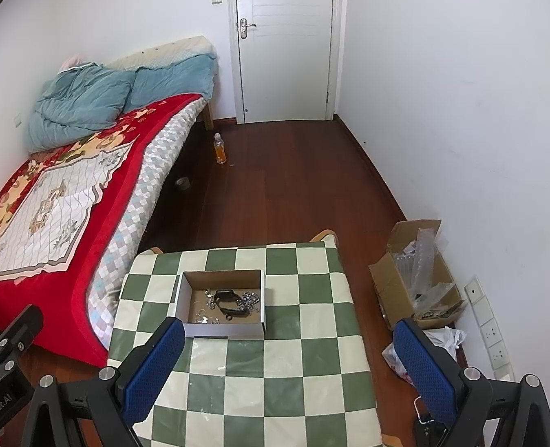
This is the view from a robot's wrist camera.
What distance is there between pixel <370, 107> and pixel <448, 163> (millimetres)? It's about 878mm.
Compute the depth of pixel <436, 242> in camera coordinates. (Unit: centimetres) The camera is 94.1cm from pixel <436, 242>.
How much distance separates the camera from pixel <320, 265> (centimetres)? Pixel <320, 265> sits about 59.5cm away.
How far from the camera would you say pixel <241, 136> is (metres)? Estimated at 2.089m.
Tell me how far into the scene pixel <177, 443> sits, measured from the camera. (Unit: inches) It's about 12.1in away.
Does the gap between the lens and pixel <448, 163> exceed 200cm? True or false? False.
